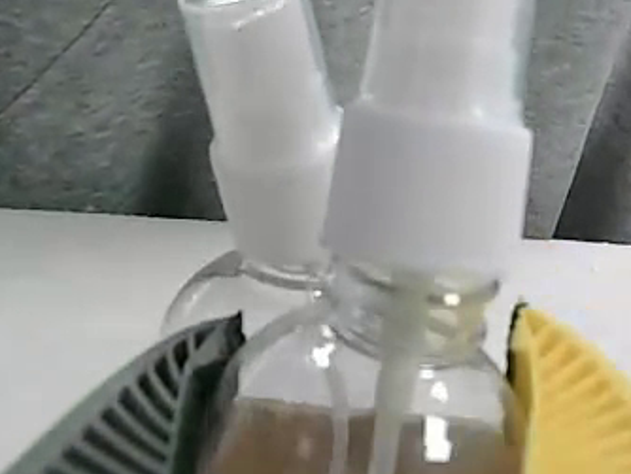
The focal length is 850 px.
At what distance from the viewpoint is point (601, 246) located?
1.284 ft

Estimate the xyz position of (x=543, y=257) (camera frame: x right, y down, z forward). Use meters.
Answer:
(0.100, 0.009, 0.375)

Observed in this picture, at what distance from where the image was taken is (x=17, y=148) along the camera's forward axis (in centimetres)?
35.9

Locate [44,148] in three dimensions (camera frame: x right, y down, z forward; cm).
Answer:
(-11.3, -3.7, 35.9)

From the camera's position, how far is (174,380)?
0.106 m

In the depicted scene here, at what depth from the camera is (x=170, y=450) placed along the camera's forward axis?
97mm

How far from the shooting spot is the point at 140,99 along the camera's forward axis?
0.354 m

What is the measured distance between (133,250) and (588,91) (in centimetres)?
21.5

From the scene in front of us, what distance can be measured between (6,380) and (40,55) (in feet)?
0.449

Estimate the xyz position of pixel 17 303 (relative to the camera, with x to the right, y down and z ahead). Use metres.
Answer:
(-0.102, 0.022, 0.300)

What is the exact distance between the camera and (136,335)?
0.292 m

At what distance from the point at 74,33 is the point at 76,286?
100mm

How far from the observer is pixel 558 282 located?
0.358 meters

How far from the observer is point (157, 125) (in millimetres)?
362

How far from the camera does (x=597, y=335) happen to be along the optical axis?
12.85 inches

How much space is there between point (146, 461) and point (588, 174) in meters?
0.369

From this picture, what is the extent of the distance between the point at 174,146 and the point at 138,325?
0.101 m
